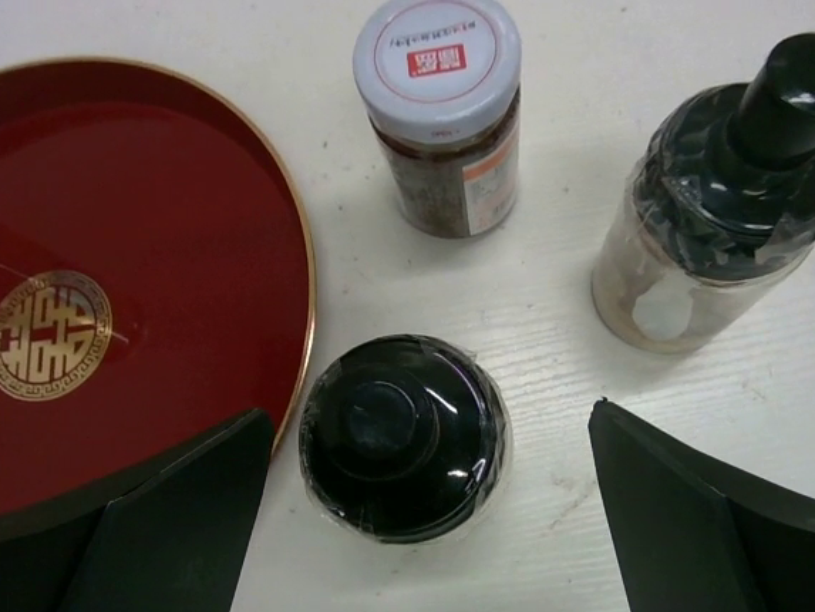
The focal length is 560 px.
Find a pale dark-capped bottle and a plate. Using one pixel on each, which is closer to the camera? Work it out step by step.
Pale dark-capped bottle: at (730, 201), depth ≈ 15.7 cm
Plate: at (161, 256), depth ≈ 29.3 cm
Comparison: 15.7 < 29.3
Closer: pale dark-capped bottle
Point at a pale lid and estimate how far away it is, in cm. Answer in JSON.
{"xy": [438, 115], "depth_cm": 19.4}
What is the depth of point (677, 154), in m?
0.165
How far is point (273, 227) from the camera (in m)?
0.289
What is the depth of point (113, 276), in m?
0.293
